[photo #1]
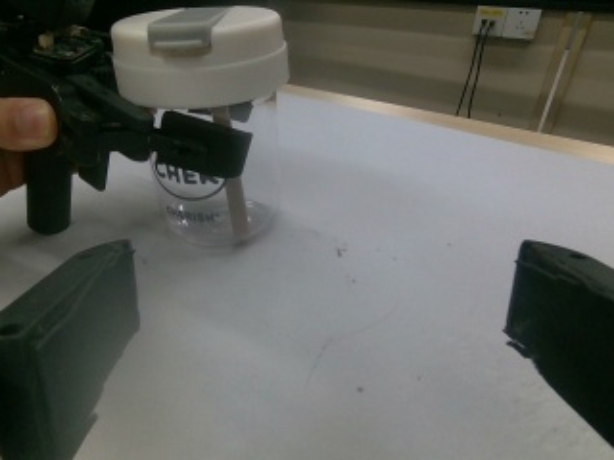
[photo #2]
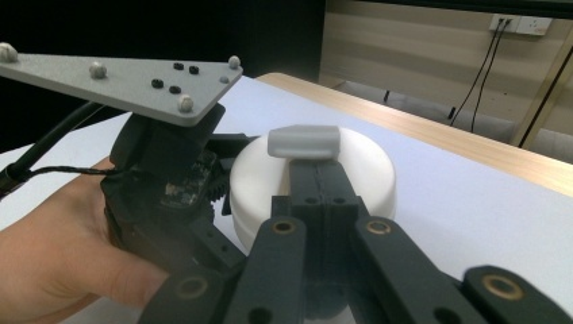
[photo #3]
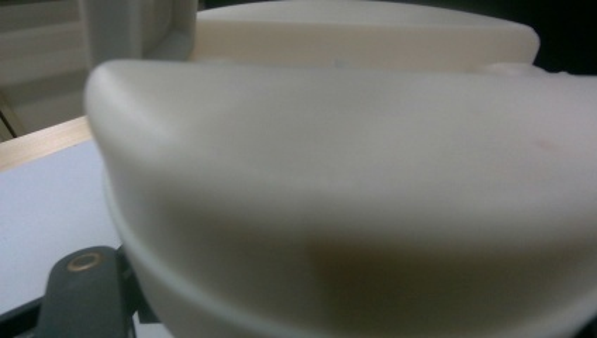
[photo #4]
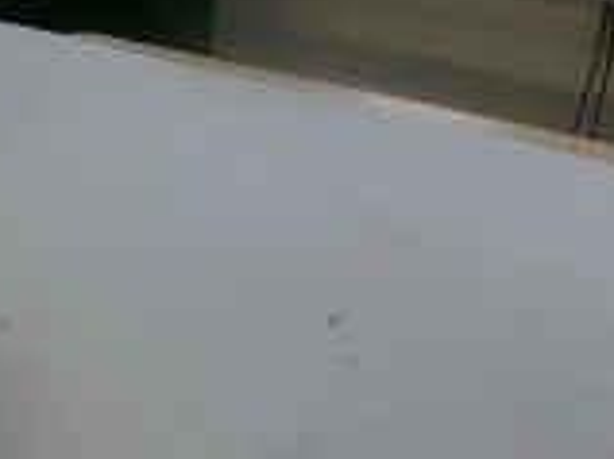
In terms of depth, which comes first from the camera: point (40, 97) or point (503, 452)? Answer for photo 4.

point (503, 452)

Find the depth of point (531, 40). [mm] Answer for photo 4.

1551

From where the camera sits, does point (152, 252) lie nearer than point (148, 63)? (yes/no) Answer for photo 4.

yes

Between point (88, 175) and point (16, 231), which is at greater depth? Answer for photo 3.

point (88, 175)

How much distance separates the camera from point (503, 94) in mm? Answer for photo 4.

1610

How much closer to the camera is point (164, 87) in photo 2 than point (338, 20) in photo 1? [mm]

1380

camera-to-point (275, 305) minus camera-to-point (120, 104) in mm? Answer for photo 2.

-55

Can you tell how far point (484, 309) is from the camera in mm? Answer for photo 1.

200

